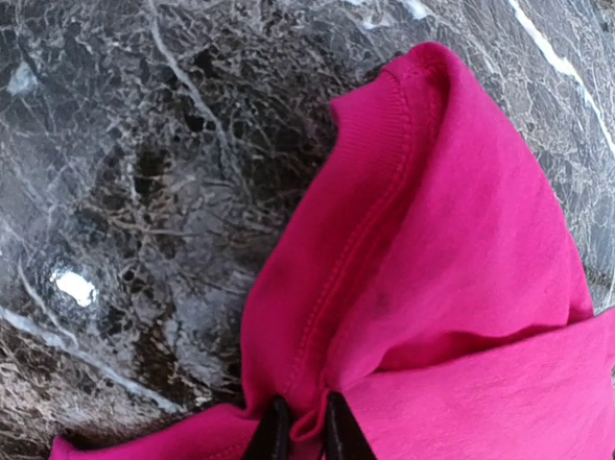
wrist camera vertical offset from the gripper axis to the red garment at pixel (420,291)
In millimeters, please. The up/down move of the end effector in its own frame that lines it up with the red garment is 39 mm up.
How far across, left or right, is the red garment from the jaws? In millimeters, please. The off-center distance of the red garment from the gripper centerline is 26 mm to the right.
